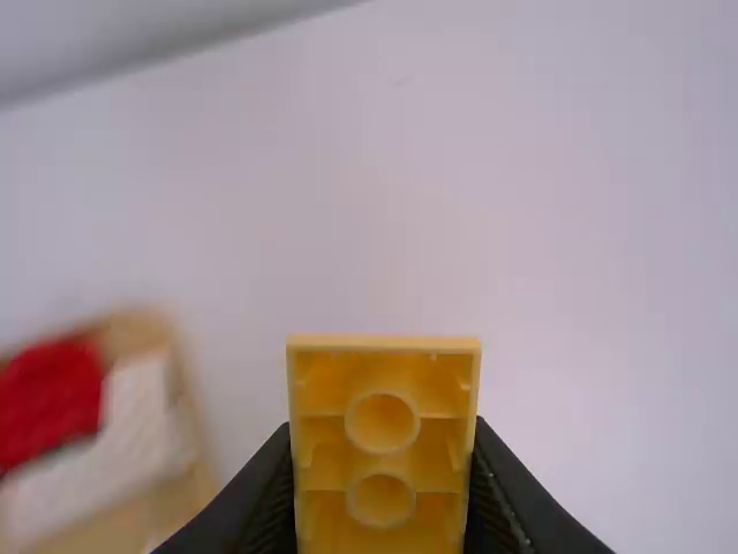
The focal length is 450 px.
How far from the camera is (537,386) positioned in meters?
0.264

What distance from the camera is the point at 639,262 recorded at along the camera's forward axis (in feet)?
0.942

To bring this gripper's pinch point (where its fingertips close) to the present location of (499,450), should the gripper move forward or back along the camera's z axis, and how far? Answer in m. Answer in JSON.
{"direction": "back", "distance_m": 0.019}

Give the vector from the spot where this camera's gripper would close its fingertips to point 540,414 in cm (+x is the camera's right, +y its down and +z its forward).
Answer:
(9.2, 4.2, 16.4)

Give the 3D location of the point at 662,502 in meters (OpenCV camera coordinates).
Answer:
(0.155, 0.121, 0.244)

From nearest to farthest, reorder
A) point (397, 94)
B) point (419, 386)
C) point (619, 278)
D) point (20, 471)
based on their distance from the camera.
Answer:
point (419, 386) < point (20, 471) < point (619, 278) < point (397, 94)

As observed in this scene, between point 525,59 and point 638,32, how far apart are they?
0.311 feet

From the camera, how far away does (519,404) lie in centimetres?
26.0

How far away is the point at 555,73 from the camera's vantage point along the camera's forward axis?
1.098ft

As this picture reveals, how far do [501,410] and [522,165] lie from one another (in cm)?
16.5

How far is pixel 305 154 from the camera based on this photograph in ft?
1.026

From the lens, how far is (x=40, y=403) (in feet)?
0.769

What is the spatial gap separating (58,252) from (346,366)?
29.4cm

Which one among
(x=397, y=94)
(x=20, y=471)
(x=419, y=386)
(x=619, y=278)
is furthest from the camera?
(x=397, y=94)

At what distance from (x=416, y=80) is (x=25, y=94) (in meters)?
0.289

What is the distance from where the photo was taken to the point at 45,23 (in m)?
0.320

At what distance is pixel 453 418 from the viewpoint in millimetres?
81

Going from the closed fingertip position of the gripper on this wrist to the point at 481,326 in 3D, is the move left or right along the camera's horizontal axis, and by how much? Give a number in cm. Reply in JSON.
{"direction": "right", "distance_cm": 6.2}

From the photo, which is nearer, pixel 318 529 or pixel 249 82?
pixel 318 529

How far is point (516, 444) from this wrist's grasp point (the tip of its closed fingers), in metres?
0.186

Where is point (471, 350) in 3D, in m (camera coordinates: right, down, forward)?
(0.016, 0.012, 0.079)

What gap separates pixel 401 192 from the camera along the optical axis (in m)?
0.303

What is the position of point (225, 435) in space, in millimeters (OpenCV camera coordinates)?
(-87, 88, 254)

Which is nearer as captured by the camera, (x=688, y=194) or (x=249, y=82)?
(x=688, y=194)

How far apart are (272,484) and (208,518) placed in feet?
0.038

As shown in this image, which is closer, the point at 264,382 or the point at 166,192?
the point at 264,382

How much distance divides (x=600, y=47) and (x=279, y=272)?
0.296m
